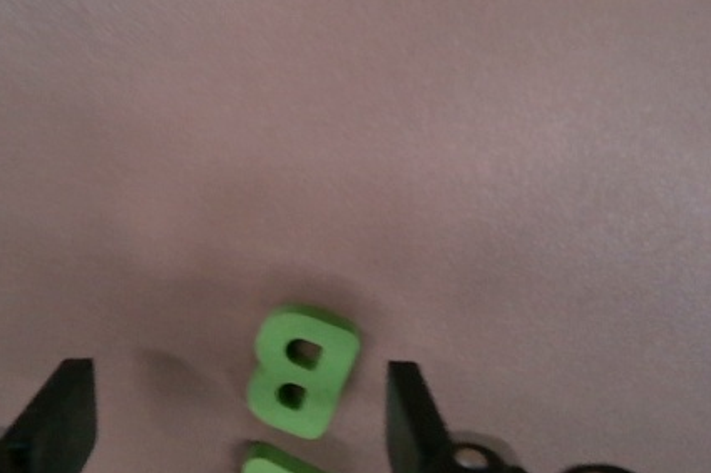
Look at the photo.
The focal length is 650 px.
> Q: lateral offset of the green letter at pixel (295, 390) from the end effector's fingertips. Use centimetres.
1.4 right
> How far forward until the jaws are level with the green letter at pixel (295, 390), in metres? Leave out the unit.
0.005
